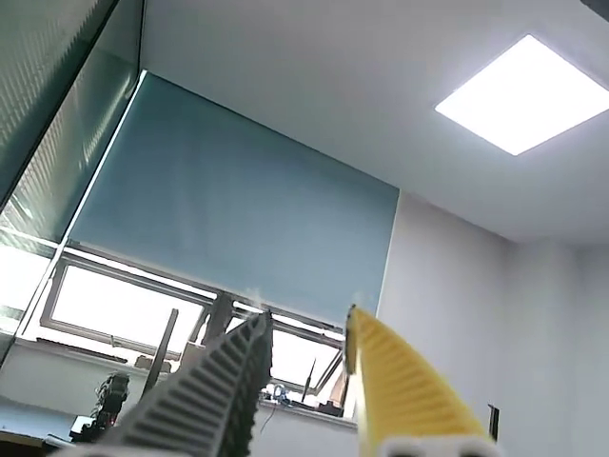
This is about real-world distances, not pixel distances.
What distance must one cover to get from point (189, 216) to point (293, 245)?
0.67 meters

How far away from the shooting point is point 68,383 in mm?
2182

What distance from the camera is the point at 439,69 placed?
85.73 inches

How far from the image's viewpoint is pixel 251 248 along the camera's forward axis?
2647 mm

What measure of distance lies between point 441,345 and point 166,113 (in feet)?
7.76

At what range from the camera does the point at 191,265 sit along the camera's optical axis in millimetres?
2493

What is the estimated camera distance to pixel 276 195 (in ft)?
9.17

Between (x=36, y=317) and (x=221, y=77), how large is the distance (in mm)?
1663

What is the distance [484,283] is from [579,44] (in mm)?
1854

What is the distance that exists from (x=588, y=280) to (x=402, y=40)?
85.50 inches

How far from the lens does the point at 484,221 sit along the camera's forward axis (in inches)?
130.03

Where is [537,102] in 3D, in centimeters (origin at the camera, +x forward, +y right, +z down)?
(206.8, 110.9, -61.6)

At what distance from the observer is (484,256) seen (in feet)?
10.96

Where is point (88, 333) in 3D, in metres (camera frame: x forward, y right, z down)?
(2.305, -1.163, 0.548)

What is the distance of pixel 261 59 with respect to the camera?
2.38 meters

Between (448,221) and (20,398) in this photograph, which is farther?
(448,221)

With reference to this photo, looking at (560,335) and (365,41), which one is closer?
(365,41)

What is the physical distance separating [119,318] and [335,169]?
165.9 centimetres

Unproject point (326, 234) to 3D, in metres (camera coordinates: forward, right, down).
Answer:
(2.861, 0.141, 0.025)

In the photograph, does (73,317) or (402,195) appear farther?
(402,195)

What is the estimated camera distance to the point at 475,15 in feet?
6.17
